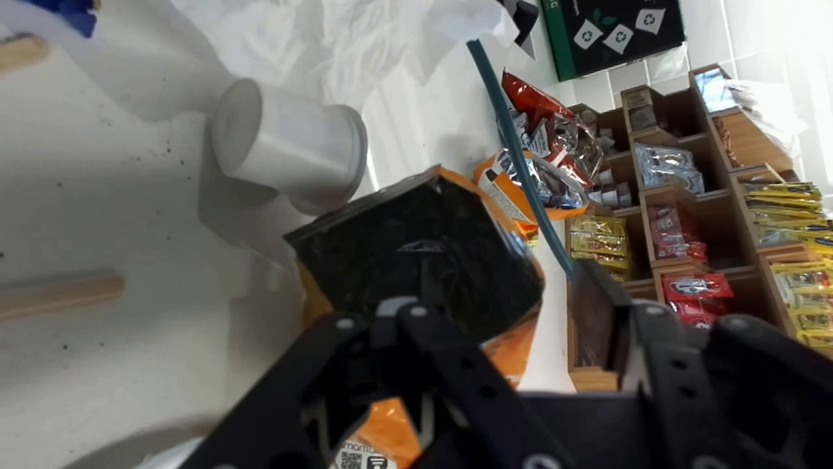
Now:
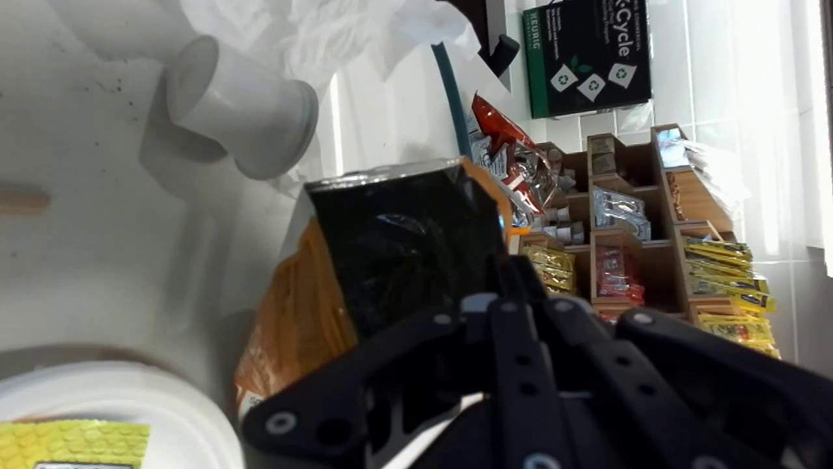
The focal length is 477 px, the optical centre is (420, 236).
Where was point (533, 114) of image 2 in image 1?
[560, 77]
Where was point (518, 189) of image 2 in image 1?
[562, 164]
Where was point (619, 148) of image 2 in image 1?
[657, 99]
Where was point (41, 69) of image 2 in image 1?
[93, 148]
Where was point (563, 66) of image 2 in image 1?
[586, 22]
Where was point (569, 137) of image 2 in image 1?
[599, 95]
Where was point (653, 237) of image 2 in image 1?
[707, 188]
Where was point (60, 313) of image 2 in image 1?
[152, 392]
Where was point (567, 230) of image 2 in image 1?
[613, 194]
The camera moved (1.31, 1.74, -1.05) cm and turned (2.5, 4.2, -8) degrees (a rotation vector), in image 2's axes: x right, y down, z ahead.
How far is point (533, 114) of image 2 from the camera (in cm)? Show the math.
Same point in image 1: (560, 77)
Lens distortion: small
Without the rotation = (560, 77) rotated by (-2.5, -4.2, 8) degrees = (540, 120)
Shift in x = 540 - 533 = 7 px, too small to triangulate
Estimated depth ≈ 116.8 cm
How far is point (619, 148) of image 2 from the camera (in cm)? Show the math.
Same point in image 1: (657, 99)
Lens distortion: small
Without the rotation = (657, 99) rotated by (-2.5, -4.2, 8) degrees = (627, 156)
Shift in x = 627 - 619 = 8 px, too small to triangulate
Estimated depth ≈ 107.8 cm
